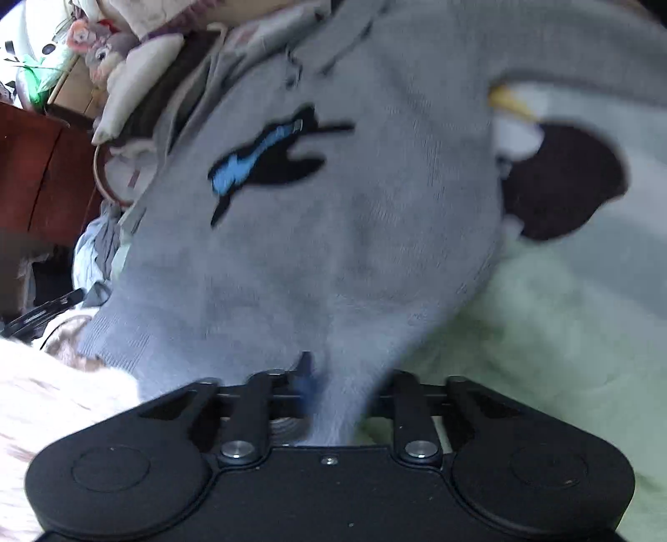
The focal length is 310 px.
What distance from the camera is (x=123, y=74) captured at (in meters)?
0.487

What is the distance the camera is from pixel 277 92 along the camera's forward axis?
14.56 inches

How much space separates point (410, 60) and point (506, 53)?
0.105 m

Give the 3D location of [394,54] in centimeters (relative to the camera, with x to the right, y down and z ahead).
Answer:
(7.4, -26.1, 27.5)

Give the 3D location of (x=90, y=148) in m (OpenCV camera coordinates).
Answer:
(-0.696, -0.401, 0.639)

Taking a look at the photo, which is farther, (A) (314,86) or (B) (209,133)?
(B) (209,133)

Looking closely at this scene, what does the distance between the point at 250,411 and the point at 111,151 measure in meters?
0.865

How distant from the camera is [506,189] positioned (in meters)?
0.207

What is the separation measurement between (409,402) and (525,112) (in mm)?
272

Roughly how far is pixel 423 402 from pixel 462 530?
0.041 meters

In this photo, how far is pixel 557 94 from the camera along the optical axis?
0.188 meters

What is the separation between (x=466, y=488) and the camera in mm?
43

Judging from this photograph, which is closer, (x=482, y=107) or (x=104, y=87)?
(x=482, y=107)

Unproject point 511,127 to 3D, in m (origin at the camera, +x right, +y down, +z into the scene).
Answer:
(0.158, -0.137, 0.211)

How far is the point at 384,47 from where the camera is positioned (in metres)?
0.285

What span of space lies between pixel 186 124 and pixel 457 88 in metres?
0.467

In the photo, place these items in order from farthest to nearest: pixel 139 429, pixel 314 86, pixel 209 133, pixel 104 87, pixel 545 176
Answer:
1. pixel 104 87
2. pixel 209 133
3. pixel 314 86
4. pixel 545 176
5. pixel 139 429

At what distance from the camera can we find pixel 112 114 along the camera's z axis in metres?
0.464

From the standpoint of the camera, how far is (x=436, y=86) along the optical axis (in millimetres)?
241

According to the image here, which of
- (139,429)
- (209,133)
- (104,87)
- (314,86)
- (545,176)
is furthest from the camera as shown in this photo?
(104,87)

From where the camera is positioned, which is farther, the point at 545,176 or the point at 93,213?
the point at 93,213

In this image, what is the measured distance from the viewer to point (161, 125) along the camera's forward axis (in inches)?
20.04

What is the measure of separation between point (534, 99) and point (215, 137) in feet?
1.394
